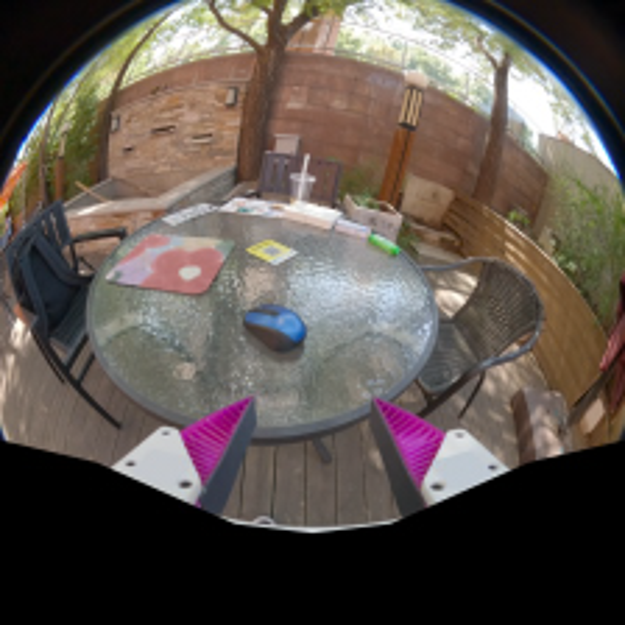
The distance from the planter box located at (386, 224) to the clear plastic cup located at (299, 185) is 52.1 inches.
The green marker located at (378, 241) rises 0.9 inches from the tabletop.
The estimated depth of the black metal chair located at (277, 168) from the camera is 48.8 inches.
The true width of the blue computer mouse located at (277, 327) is 2.1 inches.
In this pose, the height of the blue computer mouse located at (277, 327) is 1.3 inches.
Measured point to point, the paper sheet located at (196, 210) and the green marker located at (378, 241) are 21.9 inches apart.
